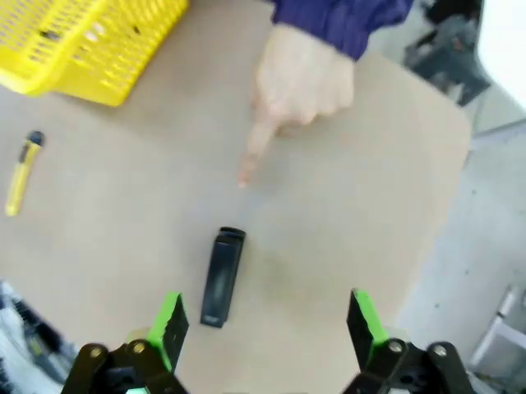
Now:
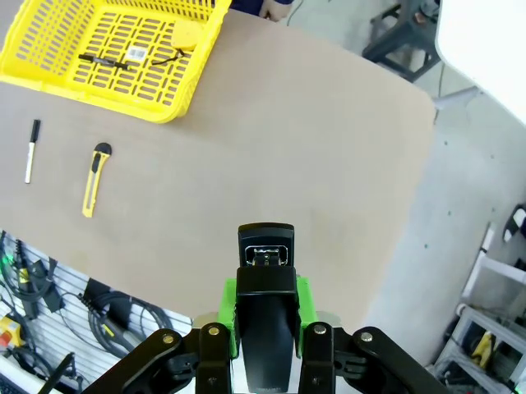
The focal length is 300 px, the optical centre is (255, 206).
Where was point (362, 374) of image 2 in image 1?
on the gripper
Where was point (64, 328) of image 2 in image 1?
[1, 324]
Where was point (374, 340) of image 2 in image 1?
on the gripper
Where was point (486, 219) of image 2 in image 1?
[506, 282]
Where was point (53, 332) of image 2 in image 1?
out of view
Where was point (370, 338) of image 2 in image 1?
on the gripper
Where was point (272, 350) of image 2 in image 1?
moved
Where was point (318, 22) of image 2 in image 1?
hidden
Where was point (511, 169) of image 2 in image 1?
out of view
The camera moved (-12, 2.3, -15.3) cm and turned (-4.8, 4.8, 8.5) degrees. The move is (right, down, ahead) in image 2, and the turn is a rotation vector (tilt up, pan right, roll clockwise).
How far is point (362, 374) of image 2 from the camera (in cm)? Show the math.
Same point in image 1: it moves with the camera, so can't triangulate
Estimated depth ~ 9.5 cm
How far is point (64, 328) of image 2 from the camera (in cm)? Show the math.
Same point in image 1: (1, 324)
Lens distortion: too large to triangulate
Estimated depth ~ 61.9 cm
